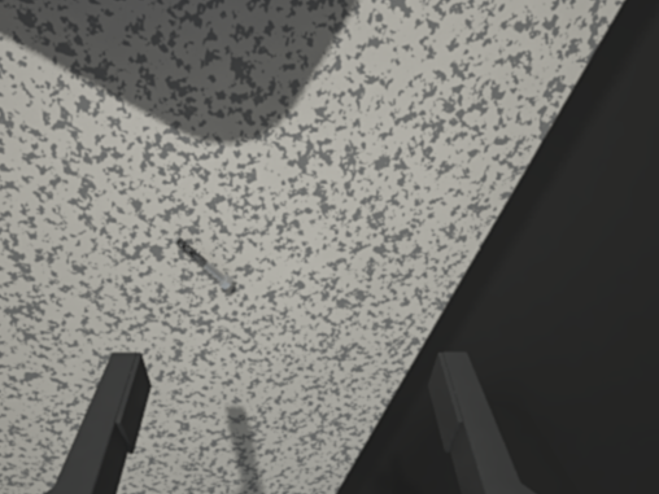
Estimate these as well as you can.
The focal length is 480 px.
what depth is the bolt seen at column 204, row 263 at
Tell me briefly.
0.209 m from the camera.
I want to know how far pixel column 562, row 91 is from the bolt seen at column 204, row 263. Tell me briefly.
Roughly 0.164 m.
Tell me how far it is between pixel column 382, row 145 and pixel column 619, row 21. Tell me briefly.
roughly 1.184 m
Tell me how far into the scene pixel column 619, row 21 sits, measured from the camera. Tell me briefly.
Approximately 1.110 m.
